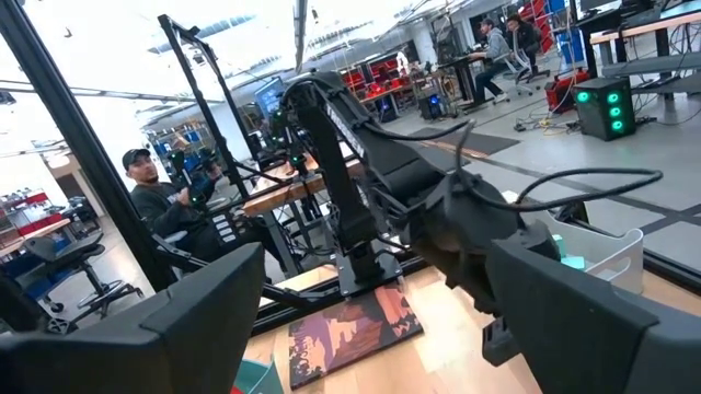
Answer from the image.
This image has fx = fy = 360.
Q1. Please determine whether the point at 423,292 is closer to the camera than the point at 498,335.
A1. Nope.

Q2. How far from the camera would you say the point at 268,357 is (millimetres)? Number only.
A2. 611

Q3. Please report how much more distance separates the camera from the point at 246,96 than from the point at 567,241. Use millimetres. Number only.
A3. 4190

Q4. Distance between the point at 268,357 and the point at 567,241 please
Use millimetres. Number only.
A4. 530

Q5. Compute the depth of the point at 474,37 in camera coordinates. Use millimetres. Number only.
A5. 5406

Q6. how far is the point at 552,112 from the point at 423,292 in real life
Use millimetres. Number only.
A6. 4496

